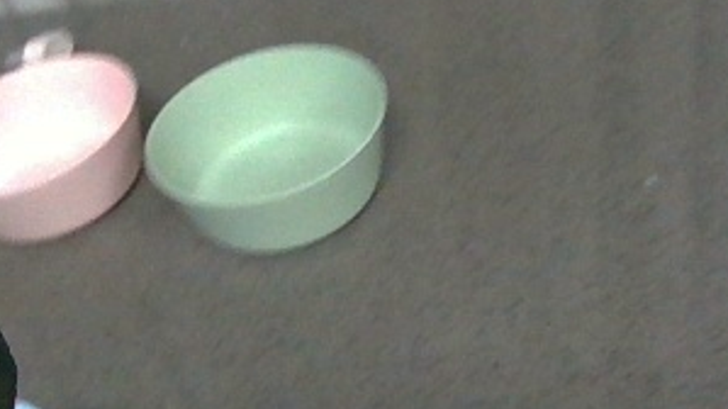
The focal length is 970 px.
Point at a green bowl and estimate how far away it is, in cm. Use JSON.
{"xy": [266, 147], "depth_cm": 50.9}
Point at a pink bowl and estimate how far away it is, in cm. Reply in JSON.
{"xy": [35, 152], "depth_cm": 55.2}
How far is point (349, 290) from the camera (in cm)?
42.2
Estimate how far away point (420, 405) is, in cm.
36.8
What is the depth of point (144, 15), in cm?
67.0
